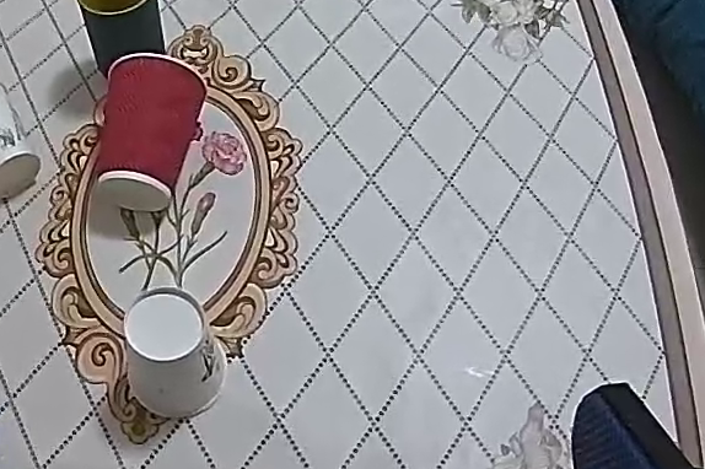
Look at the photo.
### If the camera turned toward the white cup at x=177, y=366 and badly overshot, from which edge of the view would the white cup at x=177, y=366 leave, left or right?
right

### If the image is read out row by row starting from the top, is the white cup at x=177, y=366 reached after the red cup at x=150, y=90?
yes

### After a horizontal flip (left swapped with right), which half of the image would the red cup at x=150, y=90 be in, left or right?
right

